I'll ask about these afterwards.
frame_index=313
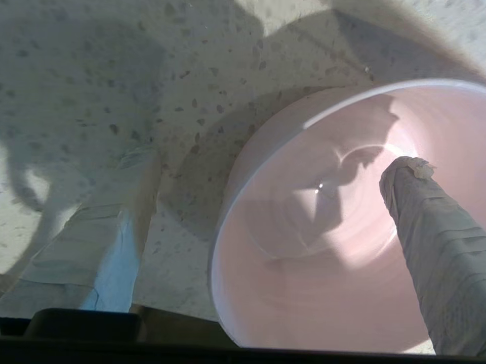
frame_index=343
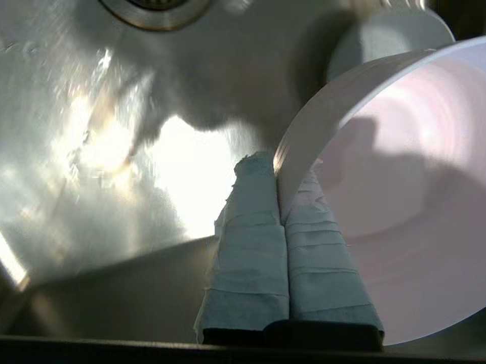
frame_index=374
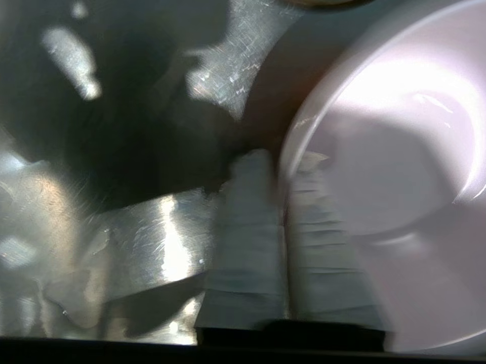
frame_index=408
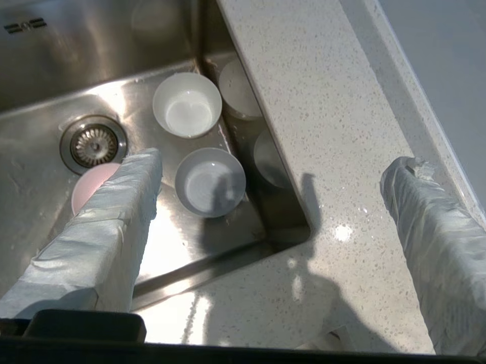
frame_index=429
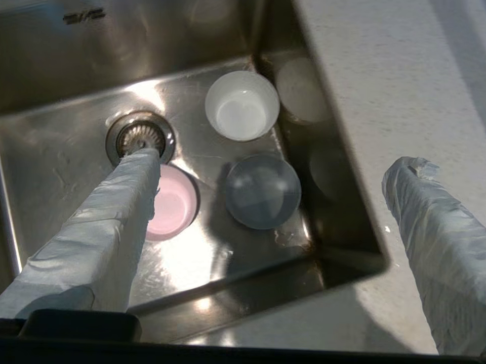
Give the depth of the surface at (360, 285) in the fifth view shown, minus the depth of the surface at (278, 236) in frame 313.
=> 7.1 in
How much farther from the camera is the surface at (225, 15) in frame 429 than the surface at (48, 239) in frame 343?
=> 5.2 in
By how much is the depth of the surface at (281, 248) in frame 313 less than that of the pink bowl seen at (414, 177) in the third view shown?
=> 1.0 in
